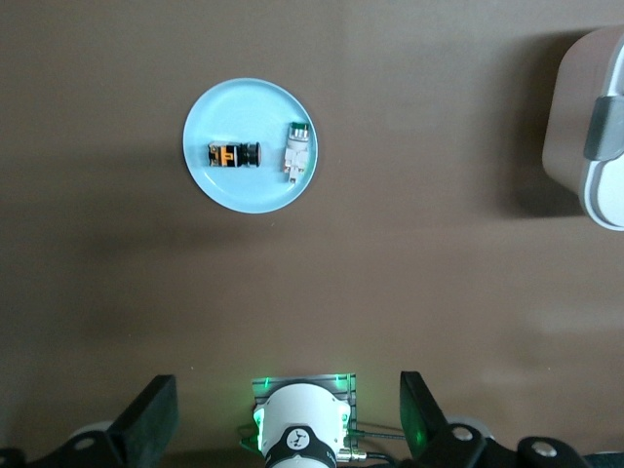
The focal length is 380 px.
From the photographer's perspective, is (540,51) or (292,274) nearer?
(540,51)

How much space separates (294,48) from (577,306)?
2.066 feet

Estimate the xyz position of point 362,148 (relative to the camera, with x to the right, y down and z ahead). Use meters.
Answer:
(0.067, -0.128, 0.540)

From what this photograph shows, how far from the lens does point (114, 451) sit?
0.331 feet

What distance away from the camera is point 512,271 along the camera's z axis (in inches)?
24.54

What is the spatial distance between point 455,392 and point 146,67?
75.9 centimetres

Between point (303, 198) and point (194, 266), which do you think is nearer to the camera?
point (303, 198)

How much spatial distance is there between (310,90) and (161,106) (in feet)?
0.67

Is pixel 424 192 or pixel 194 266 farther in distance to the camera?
pixel 194 266

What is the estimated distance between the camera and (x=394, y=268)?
0.62 metres

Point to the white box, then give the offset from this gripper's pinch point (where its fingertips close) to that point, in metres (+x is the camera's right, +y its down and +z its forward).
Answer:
(597, 117), offset (0.301, -0.187, 0.221)

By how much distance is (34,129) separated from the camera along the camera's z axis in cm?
51.9

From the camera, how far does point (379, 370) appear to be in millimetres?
706

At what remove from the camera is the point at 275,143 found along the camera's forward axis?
0.53m

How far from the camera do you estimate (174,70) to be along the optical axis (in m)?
0.49

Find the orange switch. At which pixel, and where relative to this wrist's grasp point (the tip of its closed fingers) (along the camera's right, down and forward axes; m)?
[232, 155], offset (-0.100, -0.173, 0.342)

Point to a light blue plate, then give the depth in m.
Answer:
(249, 190), 0.559 m

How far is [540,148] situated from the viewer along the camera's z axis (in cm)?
54.2

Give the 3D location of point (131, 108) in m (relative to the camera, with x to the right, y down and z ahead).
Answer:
(-0.251, -0.176, 0.511)

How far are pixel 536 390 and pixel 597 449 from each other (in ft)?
0.79
